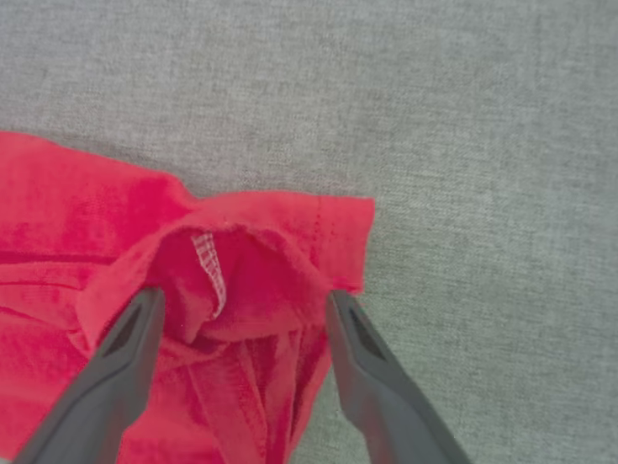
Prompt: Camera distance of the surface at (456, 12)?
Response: 15.6 centimetres

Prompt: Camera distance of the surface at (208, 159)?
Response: 14.9 centimetres

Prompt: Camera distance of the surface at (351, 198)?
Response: 14.0 centimetres

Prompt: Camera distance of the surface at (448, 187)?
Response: 14.9 centimetres

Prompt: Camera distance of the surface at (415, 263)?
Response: 14.6 centimetres

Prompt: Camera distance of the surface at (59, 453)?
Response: 5.8 centimetres

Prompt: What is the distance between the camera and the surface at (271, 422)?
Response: 13.3 centimetres

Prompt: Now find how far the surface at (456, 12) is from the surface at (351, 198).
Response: 7.9 centimetres

